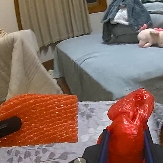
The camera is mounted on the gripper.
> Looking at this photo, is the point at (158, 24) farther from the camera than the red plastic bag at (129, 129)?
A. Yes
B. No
A
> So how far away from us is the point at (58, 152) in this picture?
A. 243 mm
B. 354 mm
B
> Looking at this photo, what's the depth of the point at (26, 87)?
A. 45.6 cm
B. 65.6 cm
B
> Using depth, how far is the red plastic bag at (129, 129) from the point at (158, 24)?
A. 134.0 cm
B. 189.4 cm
A
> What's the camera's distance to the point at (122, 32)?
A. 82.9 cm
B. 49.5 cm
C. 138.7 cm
C
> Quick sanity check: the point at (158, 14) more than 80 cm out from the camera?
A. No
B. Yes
B
